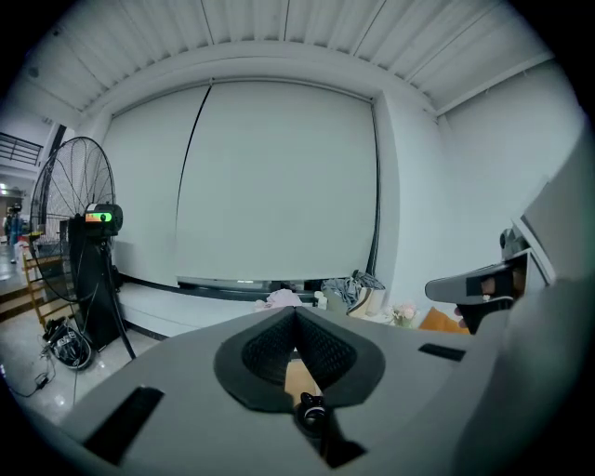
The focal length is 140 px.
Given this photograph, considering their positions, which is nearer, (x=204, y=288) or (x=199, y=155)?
(x=199, y=155)

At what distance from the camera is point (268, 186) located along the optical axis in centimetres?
96.6

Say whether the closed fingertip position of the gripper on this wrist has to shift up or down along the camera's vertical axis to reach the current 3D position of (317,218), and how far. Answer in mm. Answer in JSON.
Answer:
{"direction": "up", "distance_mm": 230}

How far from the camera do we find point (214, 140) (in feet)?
2.86

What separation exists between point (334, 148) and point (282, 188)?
570 mm

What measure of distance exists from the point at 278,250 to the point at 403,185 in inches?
43.49

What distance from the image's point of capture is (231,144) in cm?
89.5

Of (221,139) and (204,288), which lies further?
(204,288)

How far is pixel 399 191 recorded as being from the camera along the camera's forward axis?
91.5 cm

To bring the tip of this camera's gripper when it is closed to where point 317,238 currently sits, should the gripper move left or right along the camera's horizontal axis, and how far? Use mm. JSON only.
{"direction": "right", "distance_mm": 158}

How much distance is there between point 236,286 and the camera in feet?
3.98

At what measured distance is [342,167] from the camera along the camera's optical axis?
3.425 feet

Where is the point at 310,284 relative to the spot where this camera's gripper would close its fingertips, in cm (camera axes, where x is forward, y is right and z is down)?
(122.0, 13.2, 37.5)

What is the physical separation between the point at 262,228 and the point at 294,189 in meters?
0.37

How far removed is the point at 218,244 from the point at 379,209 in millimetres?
1369

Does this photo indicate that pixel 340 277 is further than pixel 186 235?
Yes

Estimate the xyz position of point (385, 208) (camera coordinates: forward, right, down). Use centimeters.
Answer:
(107.4, 77.3, -28.1)

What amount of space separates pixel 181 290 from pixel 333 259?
1358 mm

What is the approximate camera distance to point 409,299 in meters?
0.99

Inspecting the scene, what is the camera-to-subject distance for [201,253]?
923 millimetres

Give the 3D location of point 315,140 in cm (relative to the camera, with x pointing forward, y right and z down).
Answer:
(98.9, 16.1, -81.6)

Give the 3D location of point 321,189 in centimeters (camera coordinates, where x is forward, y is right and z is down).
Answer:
(103.0, 19.6, -40.1)

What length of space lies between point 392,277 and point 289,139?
4.432ft

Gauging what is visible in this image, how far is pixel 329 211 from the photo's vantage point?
1057 mm

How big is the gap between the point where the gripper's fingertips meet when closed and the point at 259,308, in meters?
0.92
